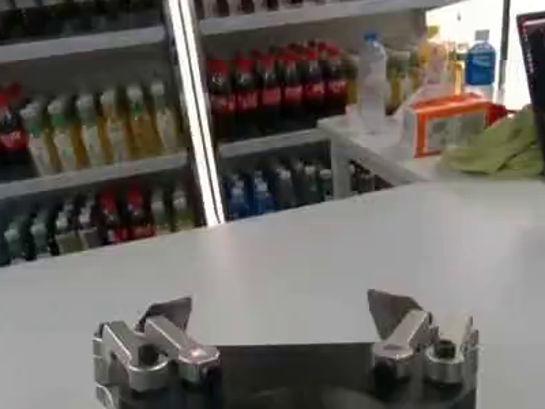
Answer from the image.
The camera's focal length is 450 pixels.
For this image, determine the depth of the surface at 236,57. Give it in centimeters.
137.2 centimetres.
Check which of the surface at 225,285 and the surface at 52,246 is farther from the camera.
Probably the surface at 52,246.
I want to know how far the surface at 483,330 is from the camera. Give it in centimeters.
Around 38.5 centimetres.
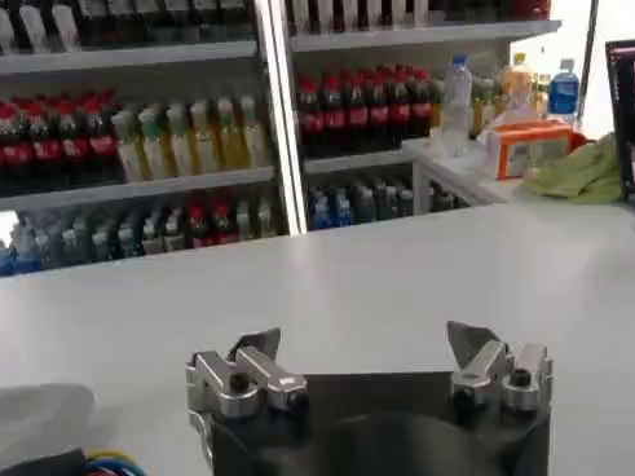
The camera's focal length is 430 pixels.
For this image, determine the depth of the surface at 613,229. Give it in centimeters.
54.7 centimetres.
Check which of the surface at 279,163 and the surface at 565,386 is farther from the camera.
Probably the surface at 279,163.
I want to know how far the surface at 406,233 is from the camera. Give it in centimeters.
Around 60.4 centimetres.
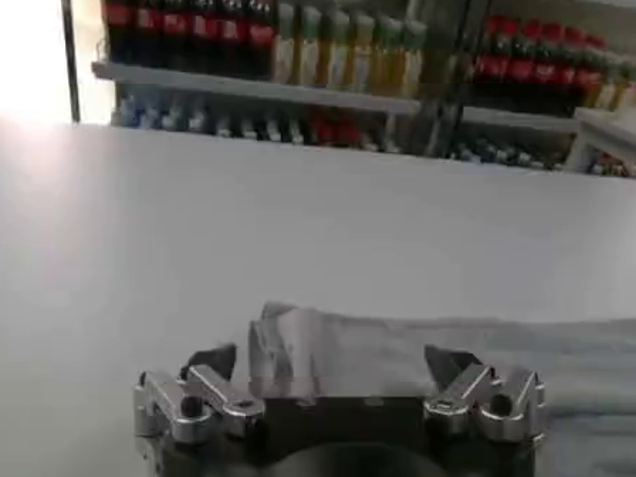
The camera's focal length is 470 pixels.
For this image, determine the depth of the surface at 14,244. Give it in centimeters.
30.1 centimetres.
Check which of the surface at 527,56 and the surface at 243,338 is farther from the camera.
Probably the surface at 527,56.
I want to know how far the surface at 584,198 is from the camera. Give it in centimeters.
Around 57.9 centimetres.
